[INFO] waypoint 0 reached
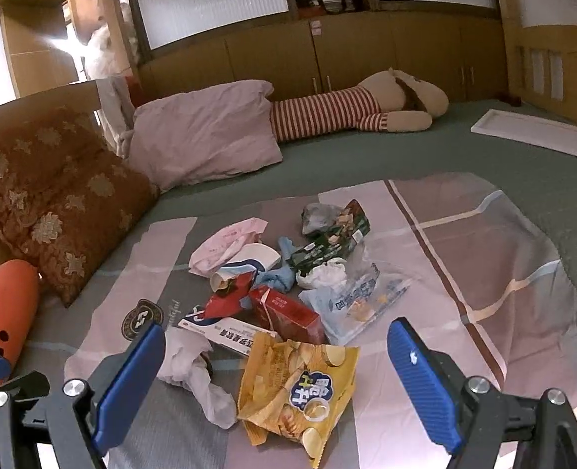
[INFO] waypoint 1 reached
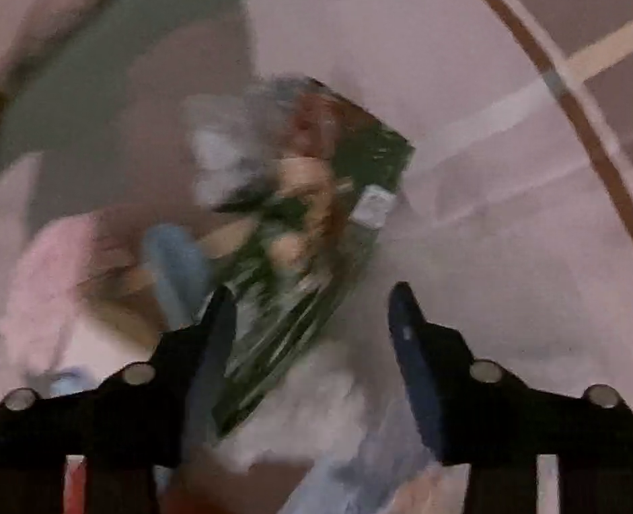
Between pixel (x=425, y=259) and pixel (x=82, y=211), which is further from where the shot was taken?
Pixel (x=82, y=211).
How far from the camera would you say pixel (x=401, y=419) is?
About 159 millimeters.
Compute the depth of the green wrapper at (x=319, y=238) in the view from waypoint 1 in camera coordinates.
About 151 millimeters.
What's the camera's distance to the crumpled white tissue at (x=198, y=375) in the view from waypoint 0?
About 278 millimeters.
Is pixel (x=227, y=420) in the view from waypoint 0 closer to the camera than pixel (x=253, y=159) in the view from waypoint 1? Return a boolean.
False
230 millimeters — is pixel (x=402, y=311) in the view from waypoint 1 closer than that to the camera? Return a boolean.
True
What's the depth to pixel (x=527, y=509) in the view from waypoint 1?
About 51 millimeters.
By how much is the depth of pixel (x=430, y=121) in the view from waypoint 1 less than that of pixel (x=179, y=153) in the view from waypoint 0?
681 millimeters.
